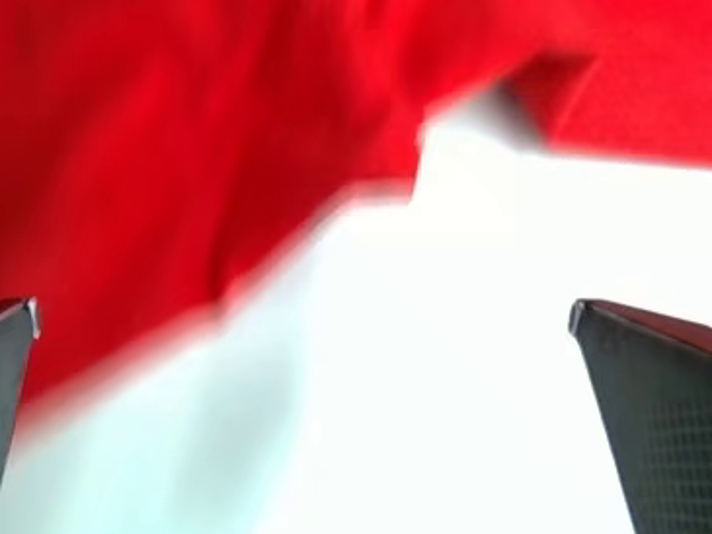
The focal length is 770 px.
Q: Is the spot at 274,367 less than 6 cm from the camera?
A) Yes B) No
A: B) No
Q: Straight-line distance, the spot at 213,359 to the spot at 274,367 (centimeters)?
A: 1.2 cm.
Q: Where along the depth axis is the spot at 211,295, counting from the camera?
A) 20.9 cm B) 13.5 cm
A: B) 13.5 cm
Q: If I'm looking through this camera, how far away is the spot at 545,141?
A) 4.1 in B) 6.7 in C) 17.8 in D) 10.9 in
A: B) 6.7 in
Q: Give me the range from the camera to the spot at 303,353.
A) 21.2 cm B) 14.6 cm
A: B) 14.6 cm
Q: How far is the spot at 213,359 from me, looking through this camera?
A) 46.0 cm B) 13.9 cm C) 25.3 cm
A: B) 13.9 cm
